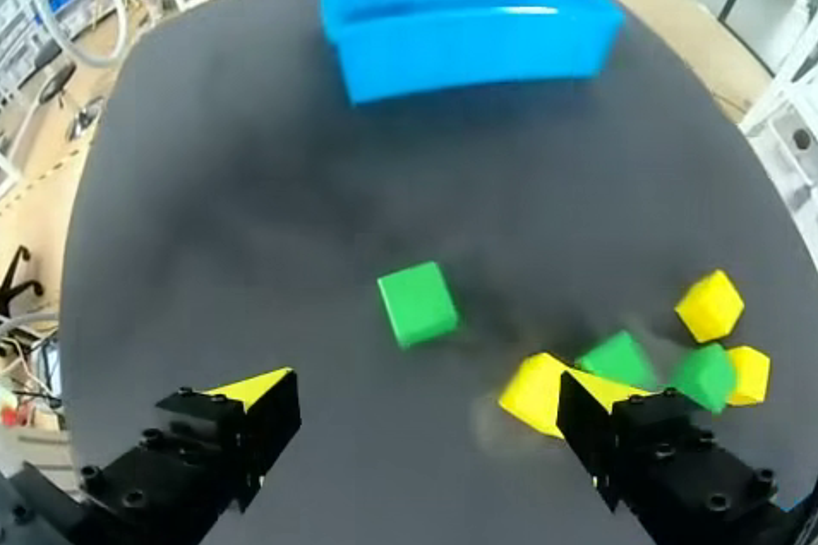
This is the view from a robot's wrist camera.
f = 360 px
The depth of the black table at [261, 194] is 9 inches.
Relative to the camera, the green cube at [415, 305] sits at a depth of 7 inches.
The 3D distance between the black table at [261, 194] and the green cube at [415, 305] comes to 5 inches.
